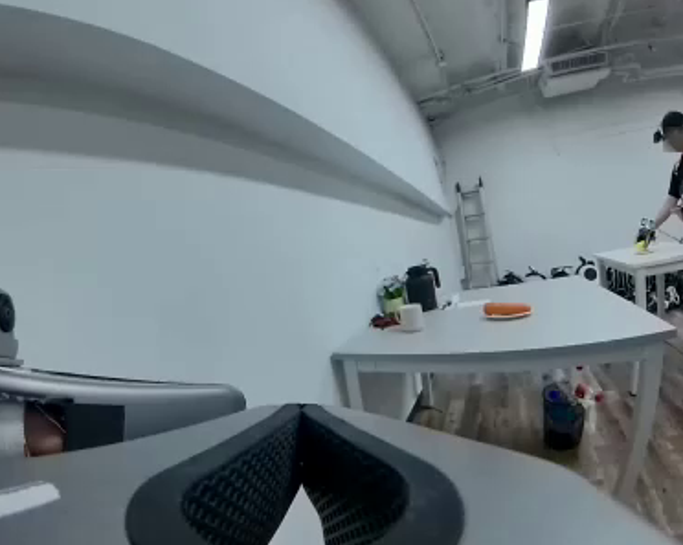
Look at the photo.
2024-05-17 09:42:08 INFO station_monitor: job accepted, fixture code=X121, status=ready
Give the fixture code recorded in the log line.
The fixture code is X121.
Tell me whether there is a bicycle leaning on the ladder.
No, there isn't.
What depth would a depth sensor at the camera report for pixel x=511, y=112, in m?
3.60
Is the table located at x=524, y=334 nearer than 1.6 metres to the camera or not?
Yep.
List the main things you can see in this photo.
There are white tables, a mug, a dark jug, an orange item on a plate, a ladder, a waste bin, a person in a cap and black gripper fingers.
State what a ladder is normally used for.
Climbing up to reach high places.
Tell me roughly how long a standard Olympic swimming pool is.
An Olympic swimming pool is 50 metres long.
